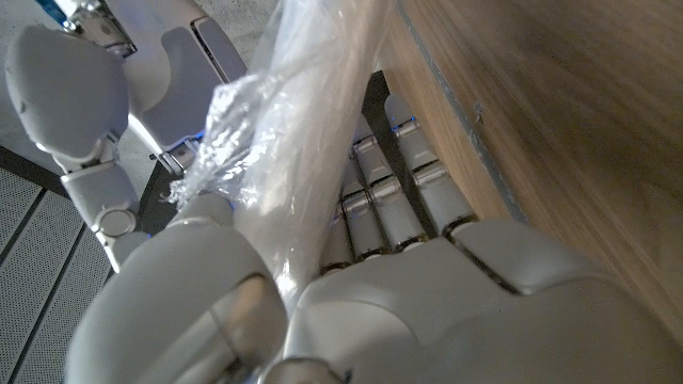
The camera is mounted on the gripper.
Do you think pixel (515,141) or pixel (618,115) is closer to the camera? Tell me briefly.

Pixel (618,115) is closer to the camera.

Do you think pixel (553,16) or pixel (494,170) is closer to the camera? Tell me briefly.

Pixel (553,16) is closer to the camera.

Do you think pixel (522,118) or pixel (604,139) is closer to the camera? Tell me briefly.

Pixel (604,139) is closer to the camera.

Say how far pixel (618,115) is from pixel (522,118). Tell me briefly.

I get 70 millimetres.

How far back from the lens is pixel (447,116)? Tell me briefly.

Approximately 331 millimetres.

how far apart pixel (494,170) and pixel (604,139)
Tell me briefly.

They're about 112 millimetres apart.

